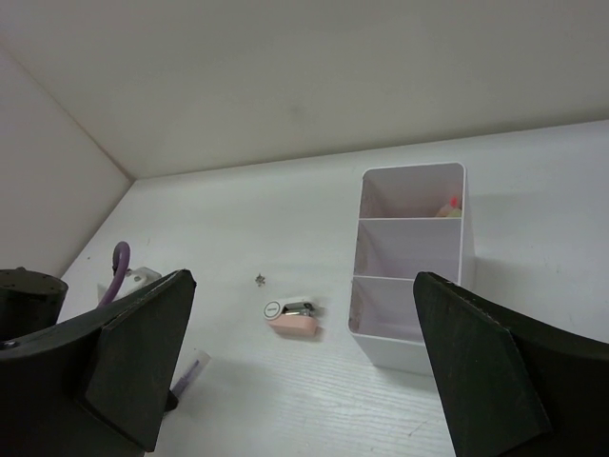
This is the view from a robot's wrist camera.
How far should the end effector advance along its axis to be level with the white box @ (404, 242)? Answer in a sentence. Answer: Along the gripper's pointing direction, the white box @ (404, 242) lies ahead of the fingertips by 5.7 inches.
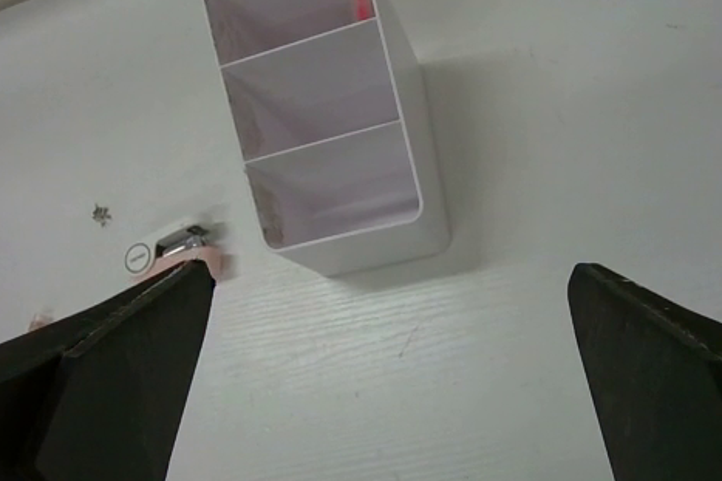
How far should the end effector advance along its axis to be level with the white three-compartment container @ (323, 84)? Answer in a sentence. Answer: Along the gripper's pointing direction, the white three-compartment container @ (323, 84) lies ahead of the fingertips by 8.0 inches.
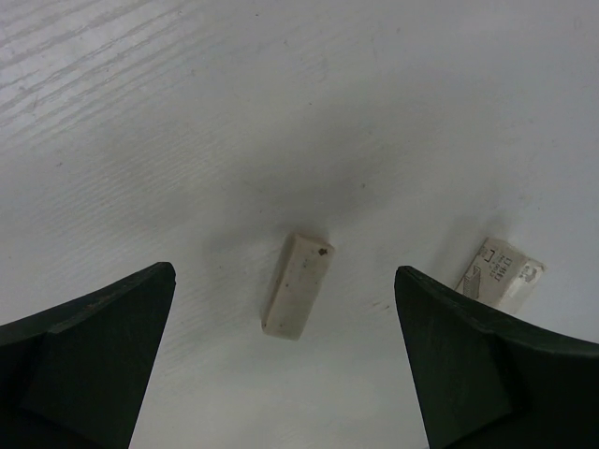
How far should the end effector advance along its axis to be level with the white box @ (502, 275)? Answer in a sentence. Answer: Along the gripper's pointing direction, the white box @ (502, 275) lies ahead of the fingertips by 0.8 inches.
